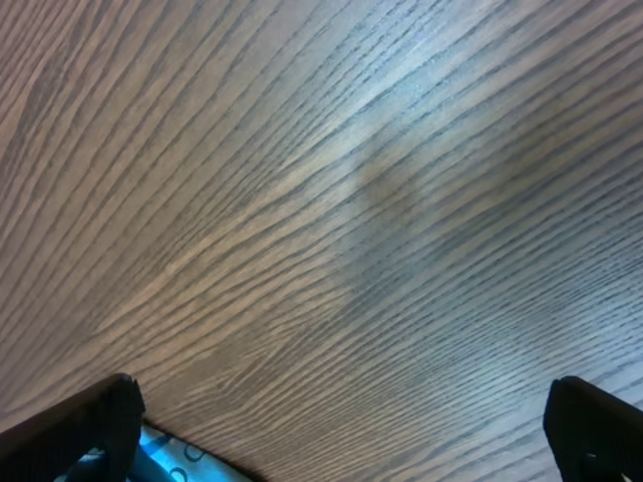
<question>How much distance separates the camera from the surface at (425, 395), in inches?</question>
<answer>roughly 9 inches</answer>
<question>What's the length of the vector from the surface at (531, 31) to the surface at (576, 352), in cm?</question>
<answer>roughly 14 centimeters</answer>
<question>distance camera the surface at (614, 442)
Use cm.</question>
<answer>roughly 7 centimeters</answer>
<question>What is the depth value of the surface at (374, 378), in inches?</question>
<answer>roughly 9 inches</answer>
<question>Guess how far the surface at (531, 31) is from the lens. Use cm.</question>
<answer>roughly 16 centimeters</answer>
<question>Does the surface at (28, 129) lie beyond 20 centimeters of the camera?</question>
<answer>yes</answer>
